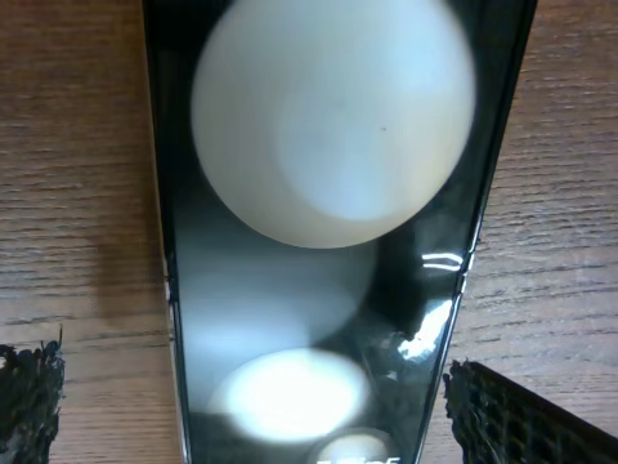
distance gripper fingertips→the phone at (x=327, y=321)? Give it in centimetres. Roughly is fine. Digits only.
2
